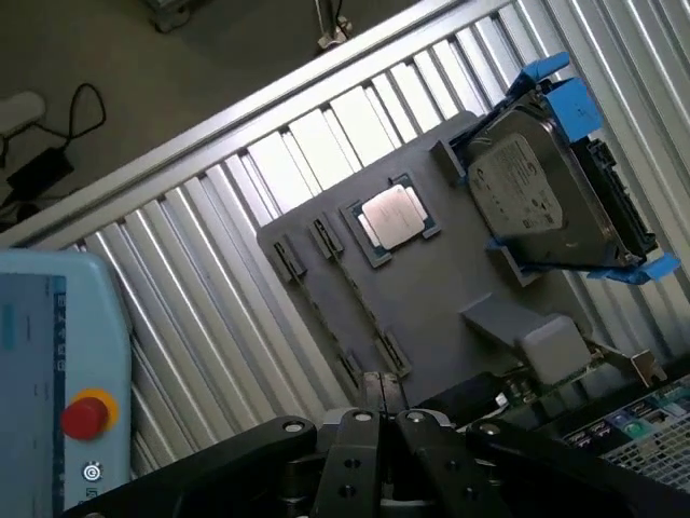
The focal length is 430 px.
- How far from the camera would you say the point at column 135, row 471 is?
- 37.2 cm
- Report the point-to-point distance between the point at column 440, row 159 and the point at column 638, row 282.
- 17.3 cm
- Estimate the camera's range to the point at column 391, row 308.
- 35.3 cm
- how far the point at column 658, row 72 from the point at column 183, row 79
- 116.9 cm
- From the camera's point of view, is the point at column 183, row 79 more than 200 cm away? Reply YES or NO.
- NO
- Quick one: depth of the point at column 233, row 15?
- 118.3 cm
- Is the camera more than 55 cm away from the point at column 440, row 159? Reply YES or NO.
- NO
